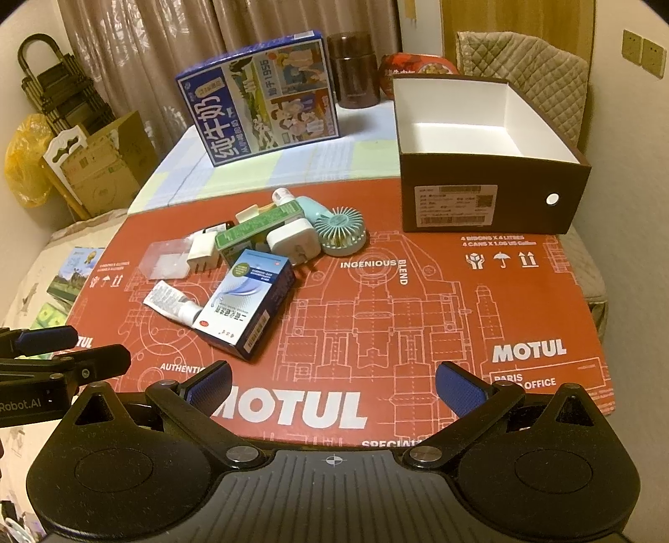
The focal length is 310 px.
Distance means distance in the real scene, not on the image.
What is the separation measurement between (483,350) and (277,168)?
0.465 meters

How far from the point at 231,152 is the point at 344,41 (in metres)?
0.362

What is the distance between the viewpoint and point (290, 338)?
12.95 inches

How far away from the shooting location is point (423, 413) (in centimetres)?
25.8

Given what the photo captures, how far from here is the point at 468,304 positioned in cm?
31.7

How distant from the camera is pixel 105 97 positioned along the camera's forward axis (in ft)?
4.388

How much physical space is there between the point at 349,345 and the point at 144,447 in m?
0.269

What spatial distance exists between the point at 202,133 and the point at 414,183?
0.449 metres

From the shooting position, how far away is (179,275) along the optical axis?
416 millimetres

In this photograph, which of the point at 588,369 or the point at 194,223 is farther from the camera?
the point at 194,223

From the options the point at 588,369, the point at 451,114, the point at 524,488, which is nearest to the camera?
the point at 524,488

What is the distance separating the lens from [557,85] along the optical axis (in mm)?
553

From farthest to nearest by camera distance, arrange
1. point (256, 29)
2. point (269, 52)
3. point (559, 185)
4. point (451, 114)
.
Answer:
point (256, 29)
point (451, 114)
point (269, 52)
point (559, 185)

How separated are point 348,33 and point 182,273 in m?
0.641

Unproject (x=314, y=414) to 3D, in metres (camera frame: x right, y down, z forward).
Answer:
(-0.018, 0.116, 0.275)

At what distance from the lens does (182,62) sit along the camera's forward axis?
4.070 ft

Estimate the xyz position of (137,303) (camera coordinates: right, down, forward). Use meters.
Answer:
(-0.292, 0.022, 0.401)

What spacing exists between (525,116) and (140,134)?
57.79 inches

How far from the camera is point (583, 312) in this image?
0.910 ft

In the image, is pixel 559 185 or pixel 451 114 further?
pixel 451 114

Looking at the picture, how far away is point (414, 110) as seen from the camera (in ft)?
1.803

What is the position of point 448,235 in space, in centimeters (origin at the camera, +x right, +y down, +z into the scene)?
(14.8, -6.9, 38.1)

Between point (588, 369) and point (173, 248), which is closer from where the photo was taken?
point (588, 369)
